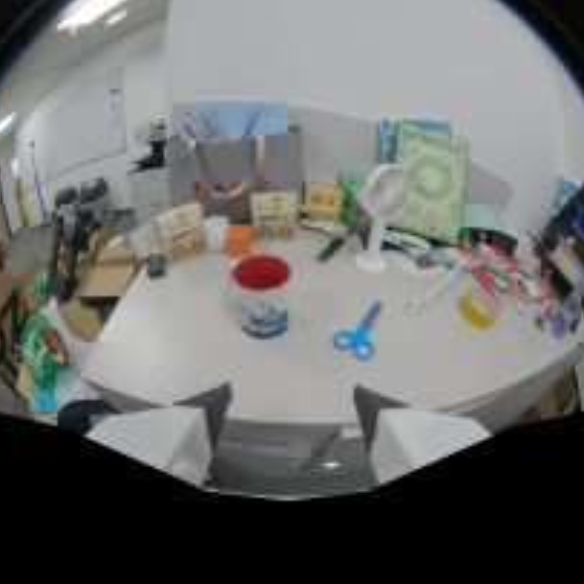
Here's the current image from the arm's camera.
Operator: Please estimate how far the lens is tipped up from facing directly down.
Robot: 48 degrees
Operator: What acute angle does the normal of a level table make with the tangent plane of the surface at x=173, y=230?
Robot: 0 degrees
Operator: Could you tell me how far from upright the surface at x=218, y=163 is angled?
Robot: 9 degrees
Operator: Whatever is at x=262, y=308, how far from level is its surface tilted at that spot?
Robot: 90 degrees
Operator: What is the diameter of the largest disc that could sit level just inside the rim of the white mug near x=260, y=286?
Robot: 7.7 cm
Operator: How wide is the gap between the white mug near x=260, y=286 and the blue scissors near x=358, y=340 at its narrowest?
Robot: 7.0 cm
